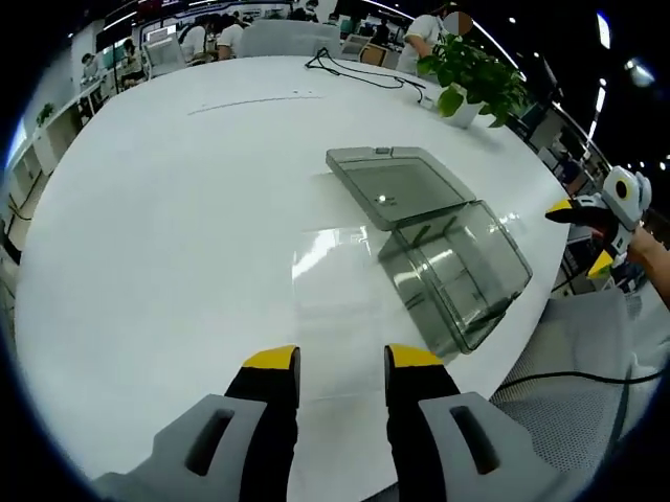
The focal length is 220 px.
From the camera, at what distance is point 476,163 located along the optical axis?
1.321 ft

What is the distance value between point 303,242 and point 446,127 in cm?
55.0

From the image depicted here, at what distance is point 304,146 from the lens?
26.8cm

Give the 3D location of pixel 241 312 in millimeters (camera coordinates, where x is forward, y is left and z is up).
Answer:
(147, 73, -46)

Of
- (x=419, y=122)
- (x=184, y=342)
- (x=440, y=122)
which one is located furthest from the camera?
(x=440, y=122)

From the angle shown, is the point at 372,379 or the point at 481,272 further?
the point at 481,272

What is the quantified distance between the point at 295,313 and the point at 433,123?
1.825ft

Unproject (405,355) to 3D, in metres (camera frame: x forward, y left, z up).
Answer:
(0.092, -0.031, -0.049)

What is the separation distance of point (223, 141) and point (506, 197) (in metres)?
0.527

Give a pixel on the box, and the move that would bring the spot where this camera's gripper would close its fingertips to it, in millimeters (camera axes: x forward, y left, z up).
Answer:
(419, 303), offset (45, -58, 16)

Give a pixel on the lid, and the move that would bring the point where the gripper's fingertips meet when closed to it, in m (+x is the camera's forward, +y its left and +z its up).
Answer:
(398, 188), offset (0.109, -0.059, 0.124)

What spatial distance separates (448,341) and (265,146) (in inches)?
11.48

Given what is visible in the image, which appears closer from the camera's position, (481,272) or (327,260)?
(327,260)

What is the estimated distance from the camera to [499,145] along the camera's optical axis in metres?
0.613

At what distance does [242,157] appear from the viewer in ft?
0.765

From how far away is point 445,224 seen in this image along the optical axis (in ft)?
0.727

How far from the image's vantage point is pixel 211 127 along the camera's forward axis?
261 millimetres

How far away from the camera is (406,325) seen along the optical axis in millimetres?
171

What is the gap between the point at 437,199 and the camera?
0.769ft
